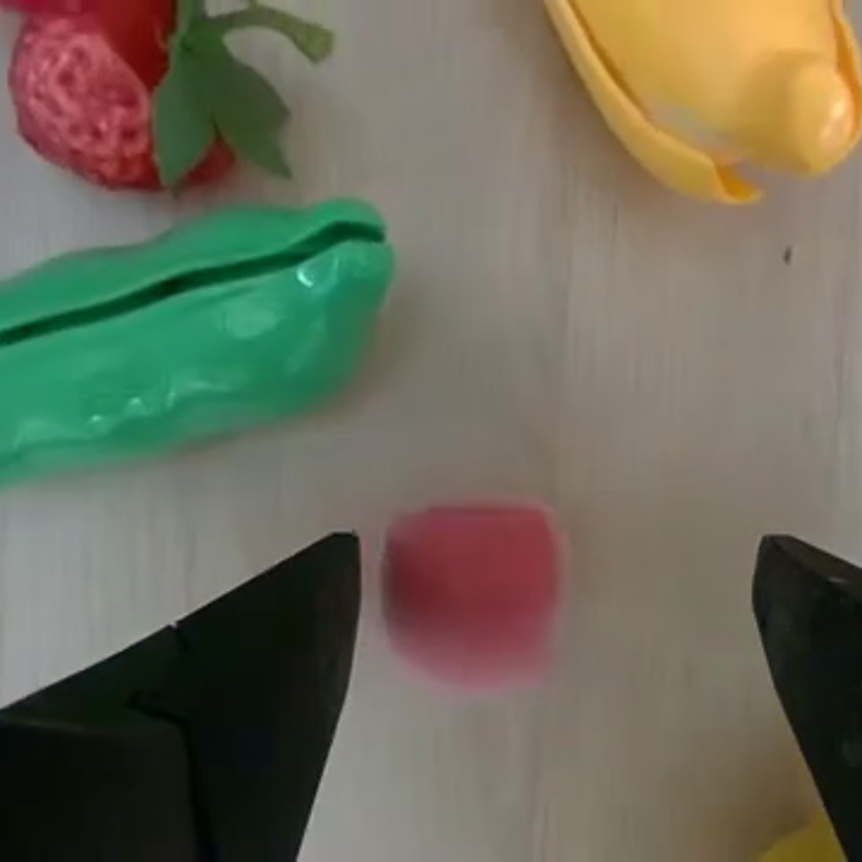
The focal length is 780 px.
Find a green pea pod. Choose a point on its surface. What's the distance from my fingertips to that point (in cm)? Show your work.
Where the fingertips would meet: at (546, 575), depth ≈ 11.0 cm
Green pea pod: at (73, 355), depth ≈ 9.9 cm
Ahead = object depth - fingertip depth = 9.9 - 11.0 = -1.1 cm
Right of the fingertips ≈ -6.1 cm
Down from the fingertips ≈ -3.0 cm
Distance = √(ahead² + right² + down²) = √((-1.1)² + (-6.1)² + (-3.0)²) = 6.9 cm
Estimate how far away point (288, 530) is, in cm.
12.5
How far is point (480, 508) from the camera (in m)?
0.124
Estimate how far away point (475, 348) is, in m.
0.125
